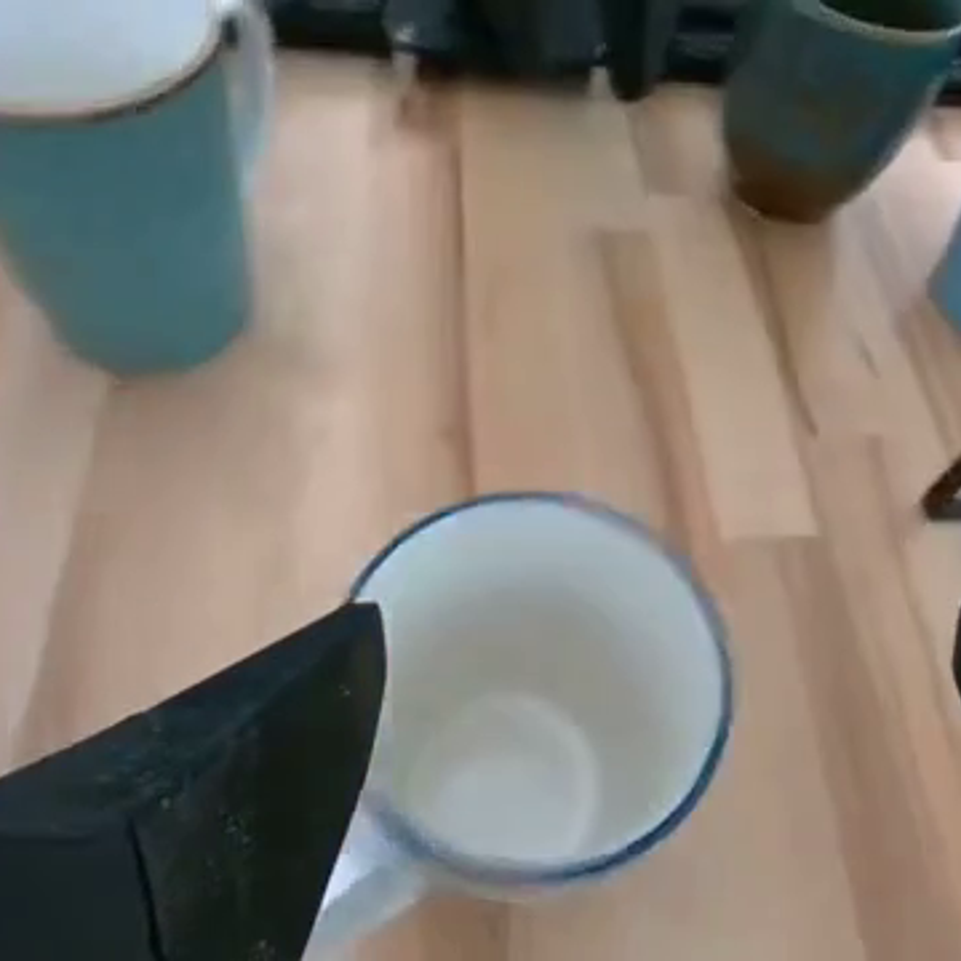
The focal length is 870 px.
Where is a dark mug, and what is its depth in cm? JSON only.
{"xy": [839, 62], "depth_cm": 36.5}
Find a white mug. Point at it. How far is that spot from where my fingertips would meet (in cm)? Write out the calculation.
Where the fingertips would meet: at (684, 634), depth ≈ 10.9 cm
White mug: at (556, 711), depth ≈ 28.4 cm
Forward = object depth − fingertip depth = 28.4 − 10.9 = 17.5 cm
Right of the fingertips ≈ -2.5 cm
Down from the fingertips ≈ 5.5 cm
Straight-line distance = √(forward² + right² + down²) = √(17.5² + (-2.5)² + 5.5²) = 18.5 cm
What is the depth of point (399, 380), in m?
0.35
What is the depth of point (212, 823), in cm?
6.8
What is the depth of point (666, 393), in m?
0.37
